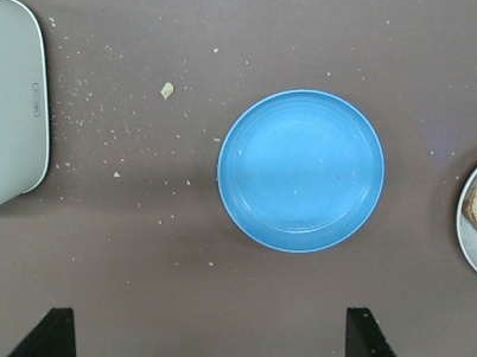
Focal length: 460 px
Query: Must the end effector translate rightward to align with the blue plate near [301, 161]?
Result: Yes.
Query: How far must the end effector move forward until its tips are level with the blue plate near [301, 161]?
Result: 39.9cm.
